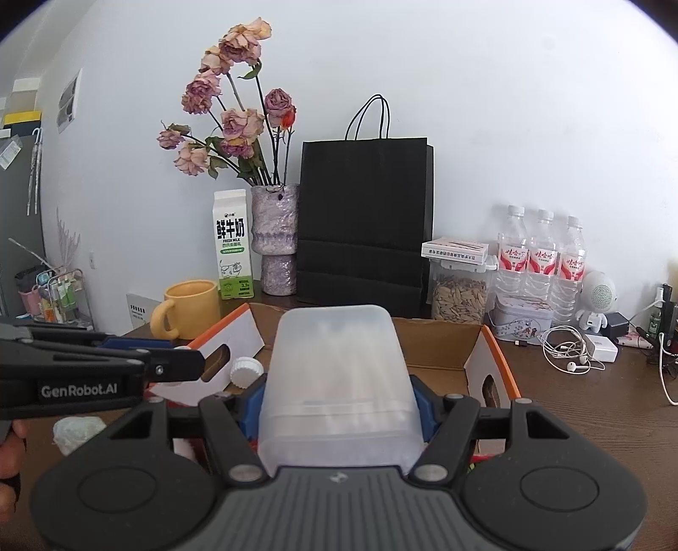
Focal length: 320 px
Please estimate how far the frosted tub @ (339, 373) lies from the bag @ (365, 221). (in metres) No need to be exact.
0.47 m
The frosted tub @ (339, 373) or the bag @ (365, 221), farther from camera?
the bag
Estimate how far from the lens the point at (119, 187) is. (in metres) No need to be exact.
1.00 m
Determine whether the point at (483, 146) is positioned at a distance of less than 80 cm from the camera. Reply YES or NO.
YES
